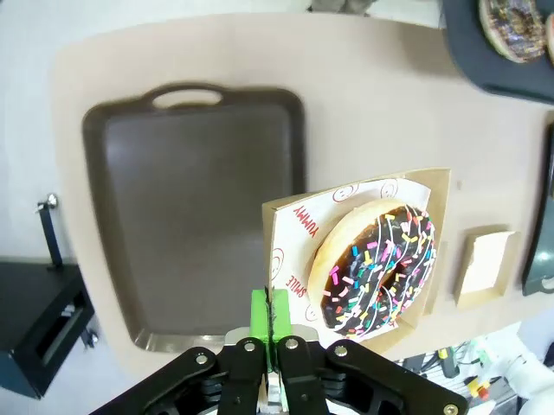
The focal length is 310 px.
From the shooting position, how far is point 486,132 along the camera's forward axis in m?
0.41

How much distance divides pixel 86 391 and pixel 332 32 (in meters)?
2.35

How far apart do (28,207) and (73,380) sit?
1.23 meters

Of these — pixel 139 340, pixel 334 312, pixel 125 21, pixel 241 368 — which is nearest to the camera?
pixel 241 368

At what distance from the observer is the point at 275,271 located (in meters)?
0.14

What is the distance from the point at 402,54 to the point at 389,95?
0.06m

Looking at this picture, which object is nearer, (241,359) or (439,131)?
(241,359)

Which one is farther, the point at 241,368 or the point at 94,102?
the point at 94,102

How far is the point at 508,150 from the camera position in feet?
1.39

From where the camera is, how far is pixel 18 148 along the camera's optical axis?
42.89 inches

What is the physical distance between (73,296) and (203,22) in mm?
1257

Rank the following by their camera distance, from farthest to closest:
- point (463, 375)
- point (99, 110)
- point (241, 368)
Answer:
point (463, 375) → point (99, 110) → point (241, 368)

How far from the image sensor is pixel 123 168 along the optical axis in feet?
1.26

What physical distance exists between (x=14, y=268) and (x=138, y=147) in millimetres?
1443

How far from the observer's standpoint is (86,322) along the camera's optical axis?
1.18 meters

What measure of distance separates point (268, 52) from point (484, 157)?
369 mm

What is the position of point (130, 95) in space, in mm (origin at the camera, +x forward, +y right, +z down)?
(358, -190, -151)

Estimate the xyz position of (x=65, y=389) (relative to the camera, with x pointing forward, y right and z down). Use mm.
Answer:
(1599, -1500, 1264)

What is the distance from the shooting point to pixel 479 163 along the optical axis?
0.43 m

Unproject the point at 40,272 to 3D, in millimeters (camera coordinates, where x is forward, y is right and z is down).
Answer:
(1154, -1107, 287)

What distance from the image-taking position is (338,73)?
1.222 feet

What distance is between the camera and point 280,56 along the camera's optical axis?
0.36m

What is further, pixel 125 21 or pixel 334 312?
pixel 125 21
